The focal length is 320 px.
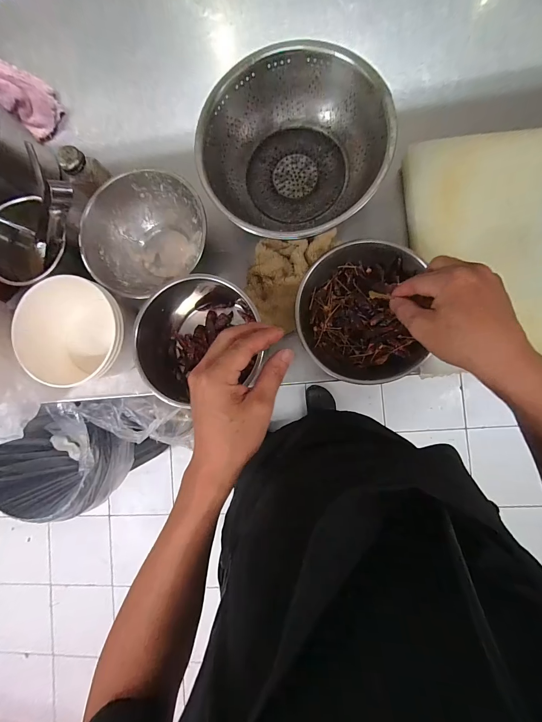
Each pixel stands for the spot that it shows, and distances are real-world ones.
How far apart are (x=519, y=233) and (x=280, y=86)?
358 mm

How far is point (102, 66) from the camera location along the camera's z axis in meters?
0.514

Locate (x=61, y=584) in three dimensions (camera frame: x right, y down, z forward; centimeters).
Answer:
(-95.3, 101.7, 143.9)

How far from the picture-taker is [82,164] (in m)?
0.421

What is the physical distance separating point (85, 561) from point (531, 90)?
212.5cm

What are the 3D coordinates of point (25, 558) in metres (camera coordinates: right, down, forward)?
(-1.133, 0.914, 1.463)

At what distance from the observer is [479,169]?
0.406 meters

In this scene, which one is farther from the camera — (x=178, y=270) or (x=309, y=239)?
(x=178, y=270)

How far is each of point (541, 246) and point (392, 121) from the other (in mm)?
241

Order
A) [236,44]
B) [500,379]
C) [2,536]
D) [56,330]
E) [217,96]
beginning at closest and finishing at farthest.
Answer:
[500,379] → [217,96] → [56,330] → [236,44] → [2,536]

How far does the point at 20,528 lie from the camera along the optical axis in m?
1.474

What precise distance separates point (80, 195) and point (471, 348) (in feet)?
1.721

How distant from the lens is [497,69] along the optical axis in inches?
17.36

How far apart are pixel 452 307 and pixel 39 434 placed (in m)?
1.198

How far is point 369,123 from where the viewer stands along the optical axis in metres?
0.387

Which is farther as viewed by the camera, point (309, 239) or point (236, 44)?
point (236, 44)

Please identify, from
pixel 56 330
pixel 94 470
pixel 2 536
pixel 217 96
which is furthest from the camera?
pixel 2 536

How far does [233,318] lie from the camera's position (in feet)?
1.543

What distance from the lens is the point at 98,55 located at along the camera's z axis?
513mm

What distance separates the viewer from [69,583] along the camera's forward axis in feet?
4.792

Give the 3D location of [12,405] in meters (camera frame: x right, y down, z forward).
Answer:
(-0.361, 0.063, 0.442)

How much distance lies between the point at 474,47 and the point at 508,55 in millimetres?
48

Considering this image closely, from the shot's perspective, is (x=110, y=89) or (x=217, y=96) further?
(x=110, y=89)
